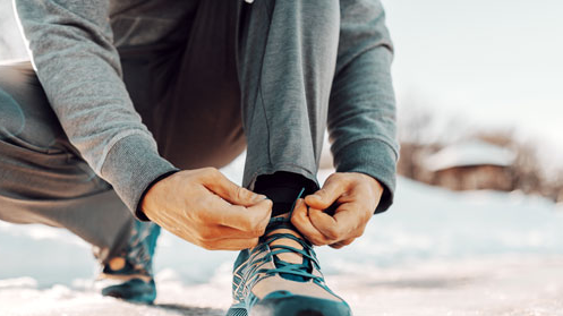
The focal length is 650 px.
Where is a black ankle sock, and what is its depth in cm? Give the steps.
Position in the image: (283, 189)
Opposite edges: (254, 190), (316, 187)
Apparent span = sqrt((316 - 254)^2 + (190 - 187)^2) = 62 px
True span: about 7.1 cm
Depth = focal length * true span / apparent span = 650 * 7.1 / 62 = 74.4 cm
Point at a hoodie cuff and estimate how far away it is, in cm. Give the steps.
Position in the image: (134, 169)
Opposite edges: (129, 210), (141, 133)
Apparent span = sqrt((141 - 129)^2 + (210 - 133)^2) = 78 px
True span: about 8.1 cm
Depth = focal length * true span / apparent span = 650 * 8.1 / 78 = 67.5 cm
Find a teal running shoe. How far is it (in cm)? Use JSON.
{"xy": [286, 291], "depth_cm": 63.4}
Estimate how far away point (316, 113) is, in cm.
78.3
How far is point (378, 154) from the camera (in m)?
0.776
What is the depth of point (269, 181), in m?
0.746
